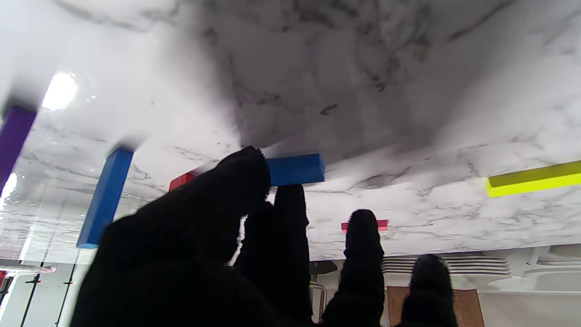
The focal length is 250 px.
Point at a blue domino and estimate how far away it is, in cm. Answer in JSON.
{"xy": [114, 174], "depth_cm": 10.9}
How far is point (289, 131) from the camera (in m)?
0.100
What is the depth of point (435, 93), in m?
0.079
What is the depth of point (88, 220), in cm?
10.3
